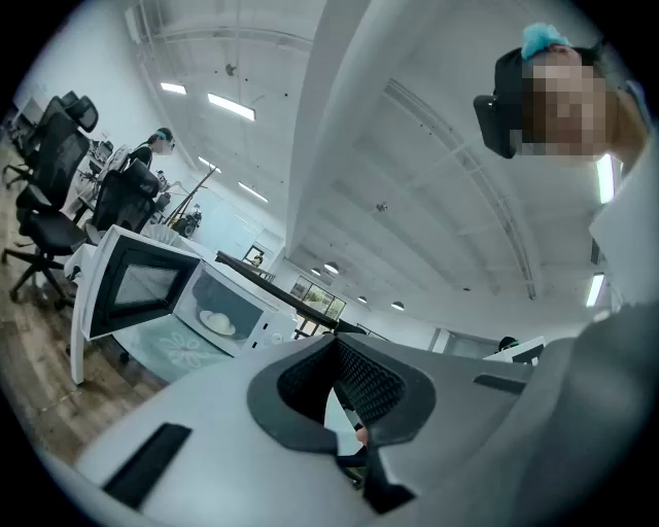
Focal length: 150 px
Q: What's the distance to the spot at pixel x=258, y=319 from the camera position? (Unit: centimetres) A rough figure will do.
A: It's about 52 centimetres away.
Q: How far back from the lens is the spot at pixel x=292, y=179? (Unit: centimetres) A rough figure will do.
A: Around 179 centimetres.
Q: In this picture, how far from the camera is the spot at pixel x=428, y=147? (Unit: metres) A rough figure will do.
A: Approximately 1.78 metres.
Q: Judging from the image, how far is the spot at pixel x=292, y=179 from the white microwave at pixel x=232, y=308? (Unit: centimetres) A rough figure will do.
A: About 175 centimetres apart.
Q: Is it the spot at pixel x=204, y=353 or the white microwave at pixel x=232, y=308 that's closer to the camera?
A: The closer one is the spot at pixel x=204, y=353.
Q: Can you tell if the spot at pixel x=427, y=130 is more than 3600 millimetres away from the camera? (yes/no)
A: no
